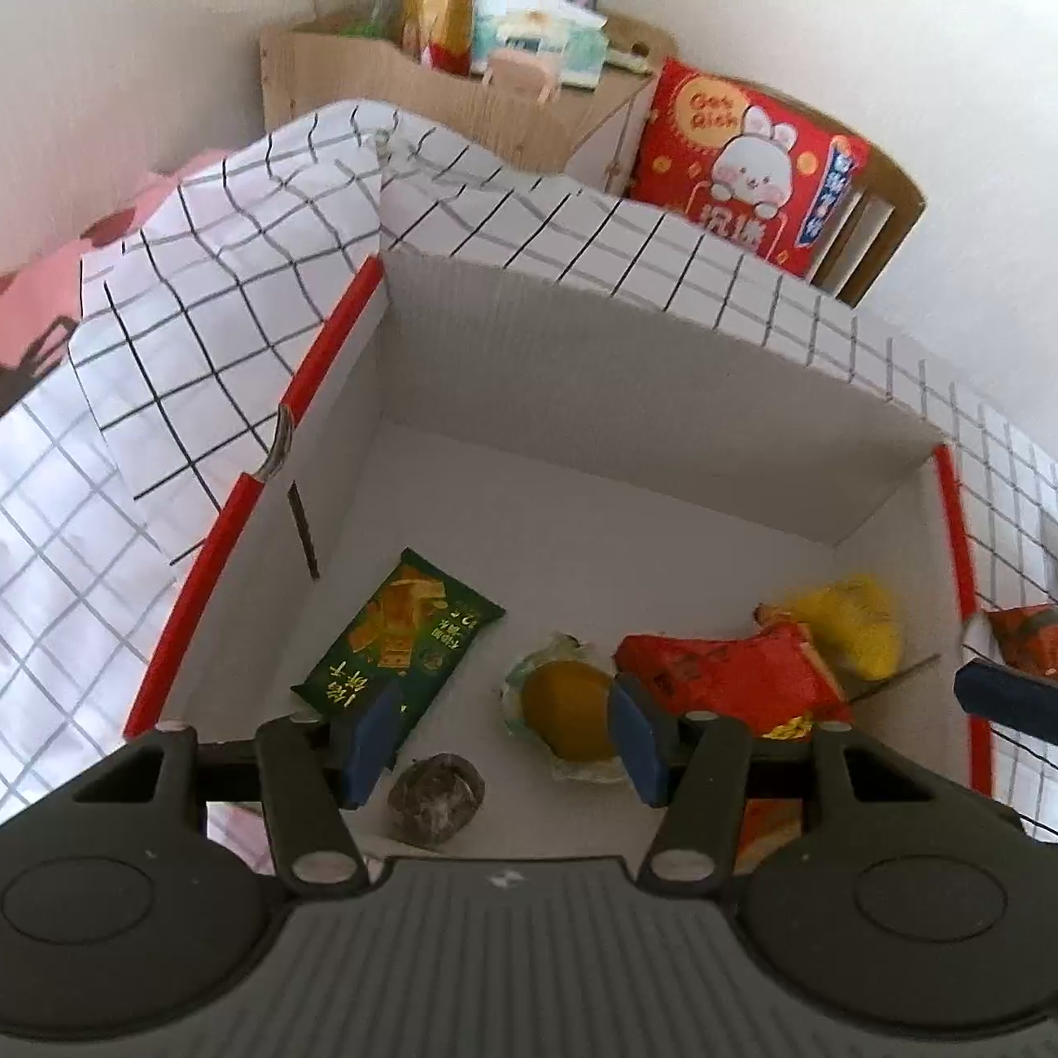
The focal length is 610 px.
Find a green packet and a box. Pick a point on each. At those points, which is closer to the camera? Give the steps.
Green packet: at (413, 630), depth ≈ 25.2 cm
Box: at (613, 468), depth ≈ 30.9 cm
Depths: 25.2 < 30.9
Answer: green packet
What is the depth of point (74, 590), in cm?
24.1
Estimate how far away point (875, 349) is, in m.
0.43
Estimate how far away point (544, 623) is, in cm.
27.5
